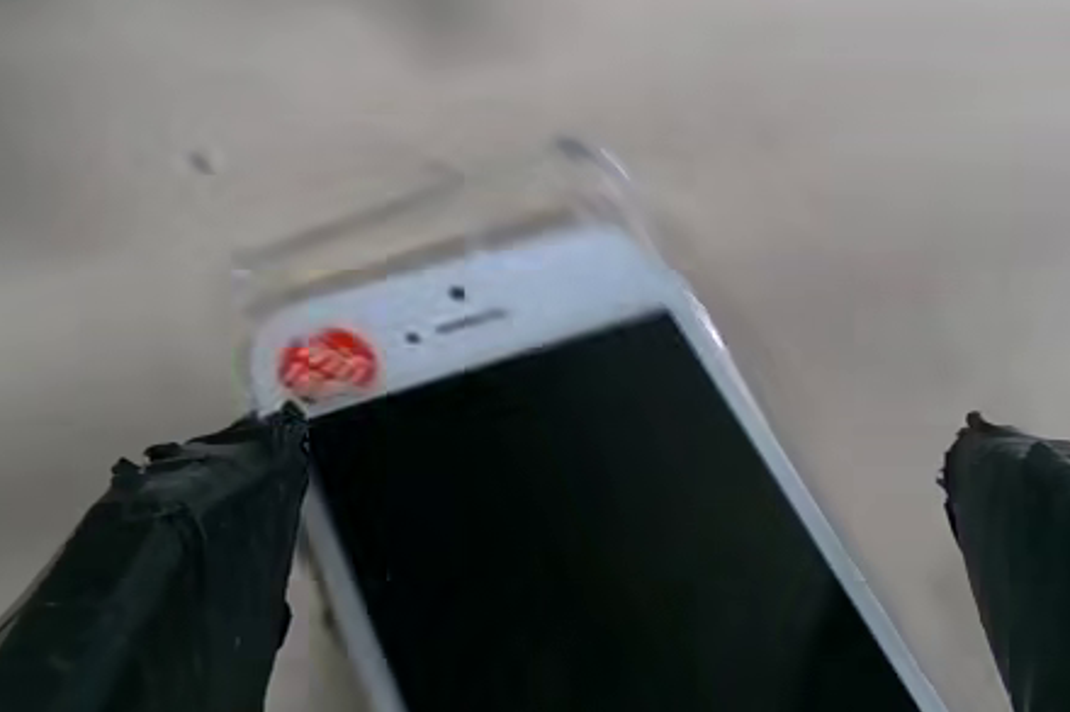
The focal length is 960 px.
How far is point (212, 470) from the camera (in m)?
0.081
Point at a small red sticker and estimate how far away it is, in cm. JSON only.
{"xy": [329, 363], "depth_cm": 12.7}
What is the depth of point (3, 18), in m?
0.152
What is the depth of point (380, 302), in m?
0.133
